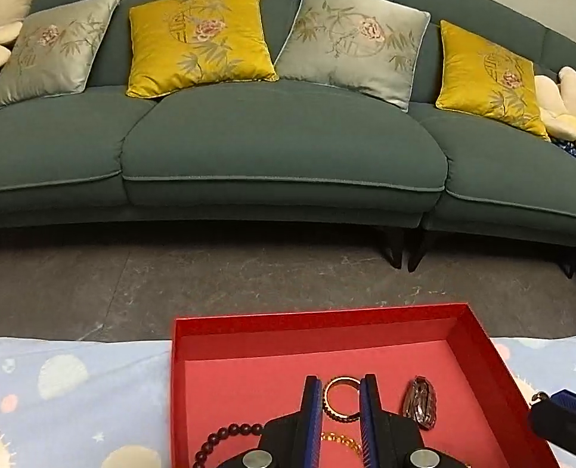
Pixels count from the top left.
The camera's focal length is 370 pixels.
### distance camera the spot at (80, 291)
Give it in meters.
0.848 meters, roughly.

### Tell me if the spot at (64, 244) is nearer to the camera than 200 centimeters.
Yes.

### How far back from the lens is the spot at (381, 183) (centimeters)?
Close to 75.5 centimeters.

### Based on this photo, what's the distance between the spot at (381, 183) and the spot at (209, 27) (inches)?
Close to 26.9 inches.

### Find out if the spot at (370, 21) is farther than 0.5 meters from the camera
Yes.

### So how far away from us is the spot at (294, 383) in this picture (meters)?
Roughly 0.263 meters.

